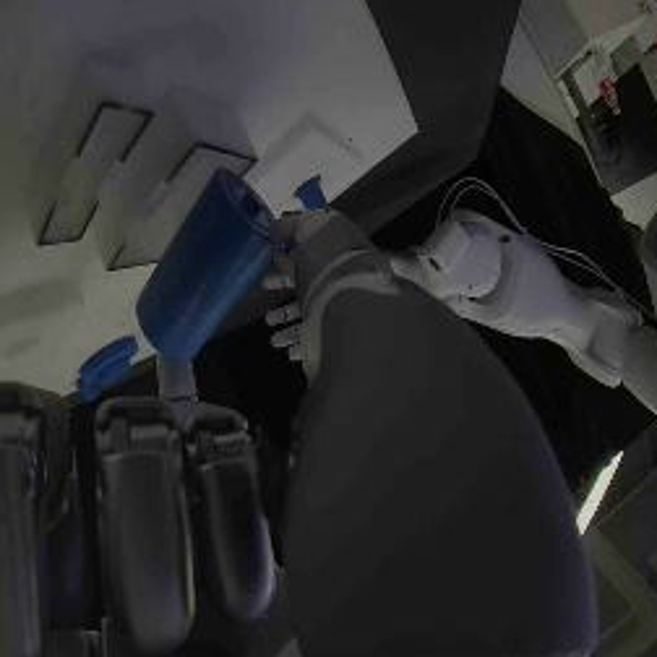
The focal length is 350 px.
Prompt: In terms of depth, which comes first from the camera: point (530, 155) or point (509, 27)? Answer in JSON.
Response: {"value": "point (509, 27)"}

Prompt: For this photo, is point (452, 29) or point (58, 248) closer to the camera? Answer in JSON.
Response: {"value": "point (58, 248)"}

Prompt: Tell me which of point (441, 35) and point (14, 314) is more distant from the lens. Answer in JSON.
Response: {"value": "point (441, 35)"}

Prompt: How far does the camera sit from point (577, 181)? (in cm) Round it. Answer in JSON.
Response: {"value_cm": 110}

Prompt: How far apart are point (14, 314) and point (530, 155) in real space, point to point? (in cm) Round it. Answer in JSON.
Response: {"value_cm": 144}

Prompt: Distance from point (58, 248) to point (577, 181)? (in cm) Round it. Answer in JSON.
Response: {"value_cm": 149}

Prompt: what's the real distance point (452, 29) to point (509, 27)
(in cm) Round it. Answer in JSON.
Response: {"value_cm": 7}

